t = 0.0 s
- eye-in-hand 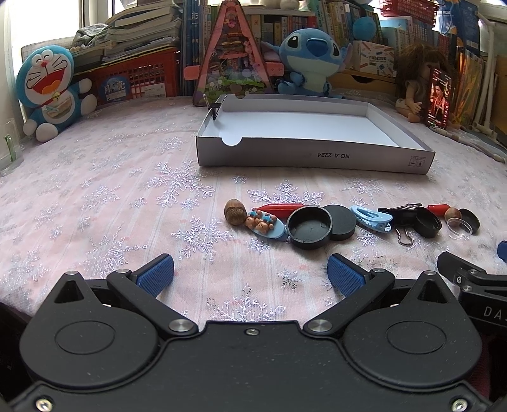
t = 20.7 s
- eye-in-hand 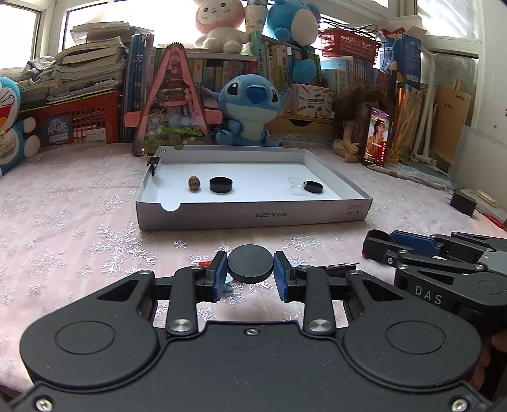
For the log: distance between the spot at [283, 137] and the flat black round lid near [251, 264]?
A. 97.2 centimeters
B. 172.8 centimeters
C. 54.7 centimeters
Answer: C
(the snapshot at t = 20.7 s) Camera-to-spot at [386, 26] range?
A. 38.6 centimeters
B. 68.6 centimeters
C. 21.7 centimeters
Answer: B
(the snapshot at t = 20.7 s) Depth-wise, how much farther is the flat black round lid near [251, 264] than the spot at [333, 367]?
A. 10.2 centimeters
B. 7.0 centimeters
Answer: A
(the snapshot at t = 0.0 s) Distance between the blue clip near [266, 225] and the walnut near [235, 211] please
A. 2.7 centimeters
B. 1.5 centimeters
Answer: A
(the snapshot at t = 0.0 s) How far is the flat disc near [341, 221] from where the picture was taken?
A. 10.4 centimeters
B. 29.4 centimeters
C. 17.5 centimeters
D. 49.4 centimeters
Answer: C
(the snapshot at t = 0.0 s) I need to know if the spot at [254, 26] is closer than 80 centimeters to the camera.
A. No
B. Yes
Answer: B
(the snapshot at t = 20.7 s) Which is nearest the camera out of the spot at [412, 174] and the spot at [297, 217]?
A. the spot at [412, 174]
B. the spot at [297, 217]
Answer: B
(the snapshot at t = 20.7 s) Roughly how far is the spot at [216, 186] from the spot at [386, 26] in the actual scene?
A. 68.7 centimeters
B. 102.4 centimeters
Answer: B
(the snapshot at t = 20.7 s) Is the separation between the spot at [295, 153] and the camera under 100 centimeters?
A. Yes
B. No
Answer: A
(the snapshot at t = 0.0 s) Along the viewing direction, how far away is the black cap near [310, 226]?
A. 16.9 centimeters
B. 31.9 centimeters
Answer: A
